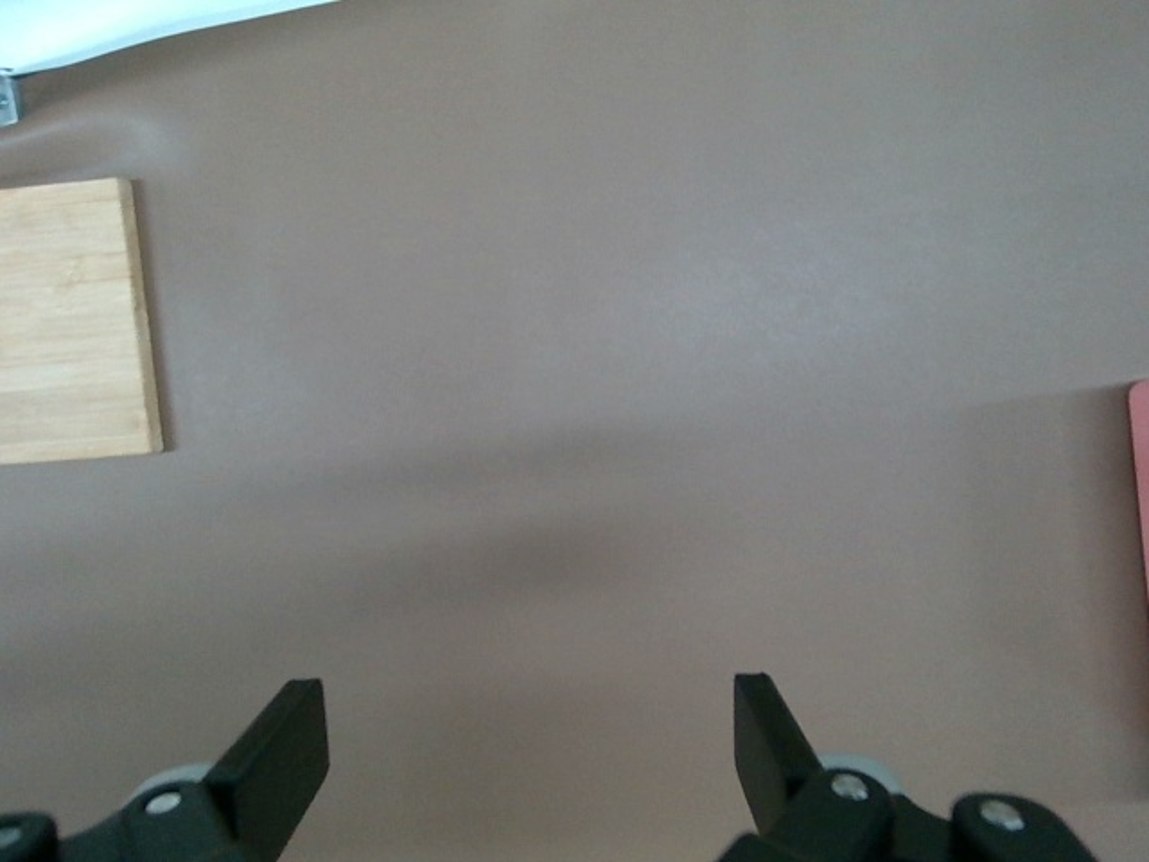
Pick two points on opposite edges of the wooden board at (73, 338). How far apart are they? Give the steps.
Actual size ≈ 23.4 cm
Edges: (63, 186), (81, 456)
Size in pixels = √((81 − 63)² + (456 − 186)²) = 271 px
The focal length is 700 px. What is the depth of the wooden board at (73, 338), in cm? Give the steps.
Depth = focal length × actual size ÷ size in pixels = 700 × 23.4 ÷ 271 = 60.4 cm
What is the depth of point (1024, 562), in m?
0.547
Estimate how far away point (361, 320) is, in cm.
58.7
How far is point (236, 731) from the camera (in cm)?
63.0
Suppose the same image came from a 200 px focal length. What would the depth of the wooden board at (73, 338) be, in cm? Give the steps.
Depth = focal length × actual size ÷ size in pixels = 200 × 23.4 ÷ 271 = 17.3 cm
